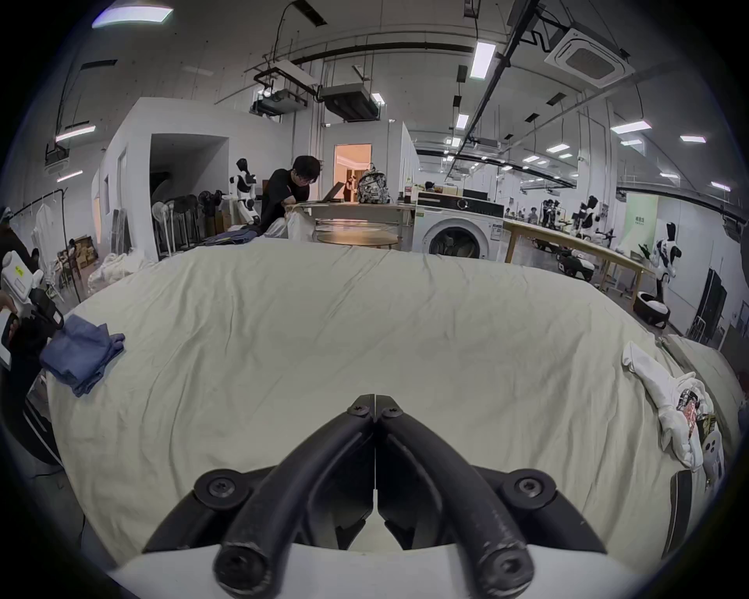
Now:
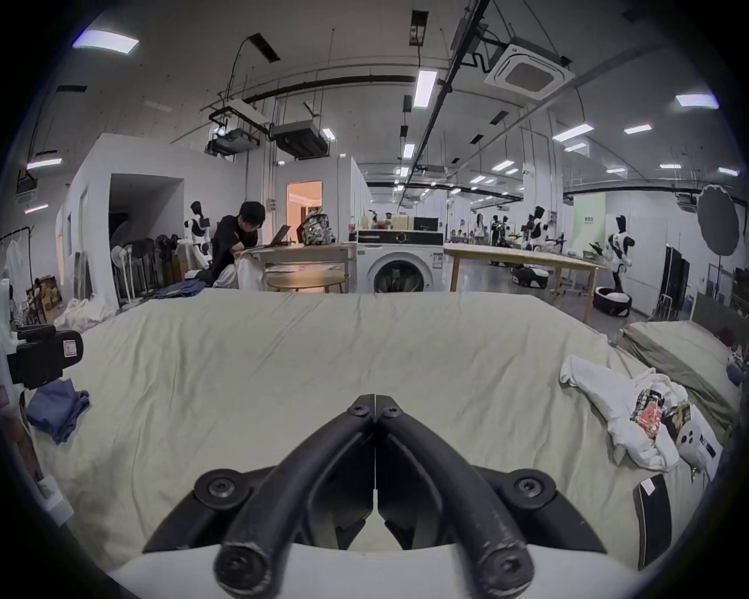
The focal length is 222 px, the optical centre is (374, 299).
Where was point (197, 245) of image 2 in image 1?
[242, 200]
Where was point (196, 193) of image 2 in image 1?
[241, 152]
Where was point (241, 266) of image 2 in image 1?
[292, 220]
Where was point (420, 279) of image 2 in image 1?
[475, 249]
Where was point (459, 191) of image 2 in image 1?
[510, 168]
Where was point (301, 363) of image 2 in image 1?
[379, 312]
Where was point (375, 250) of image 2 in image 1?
[434, 214]
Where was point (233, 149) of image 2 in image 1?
[279, 109]
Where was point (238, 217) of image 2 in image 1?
[291, 171]
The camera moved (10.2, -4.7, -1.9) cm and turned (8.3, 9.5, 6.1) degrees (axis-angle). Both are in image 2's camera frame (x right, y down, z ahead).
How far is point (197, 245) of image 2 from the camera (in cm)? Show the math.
In image 1: (242, 200)
Lens distortion: too large to triangulate
Depth by eye ≈ 298.6 cm
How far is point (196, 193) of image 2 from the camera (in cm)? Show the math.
In image 1: (241, 152)
Lens distortion: too large to triangulate
Depth by eye ≈ 369.2 cm
